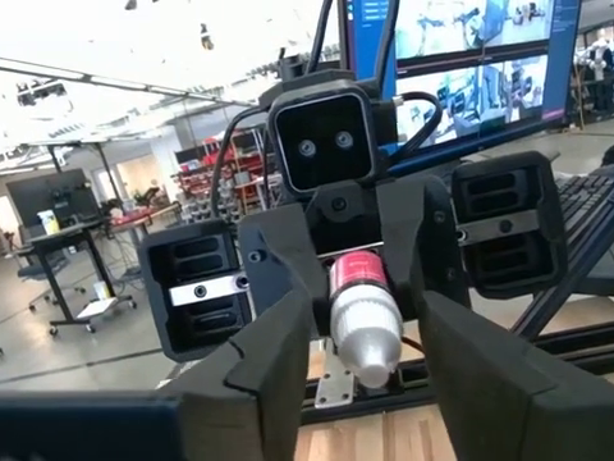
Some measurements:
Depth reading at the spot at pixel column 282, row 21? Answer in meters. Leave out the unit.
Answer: 5.17
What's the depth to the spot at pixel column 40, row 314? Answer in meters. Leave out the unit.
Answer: 4.67
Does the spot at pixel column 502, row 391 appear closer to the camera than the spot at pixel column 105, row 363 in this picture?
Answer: yep
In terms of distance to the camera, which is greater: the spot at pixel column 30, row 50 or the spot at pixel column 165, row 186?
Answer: spot at pixel column 165, row 186
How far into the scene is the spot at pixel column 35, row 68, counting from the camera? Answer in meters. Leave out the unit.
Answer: 4.11
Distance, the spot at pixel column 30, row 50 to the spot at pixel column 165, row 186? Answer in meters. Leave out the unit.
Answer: 2.01
